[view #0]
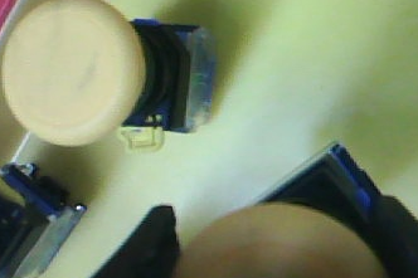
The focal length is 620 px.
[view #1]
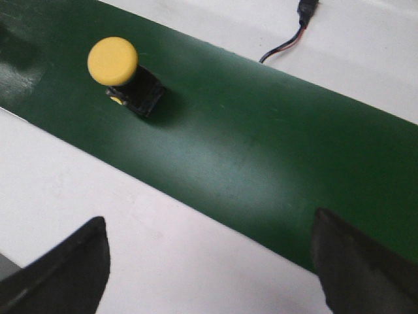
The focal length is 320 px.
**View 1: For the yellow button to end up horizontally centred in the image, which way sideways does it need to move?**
Right

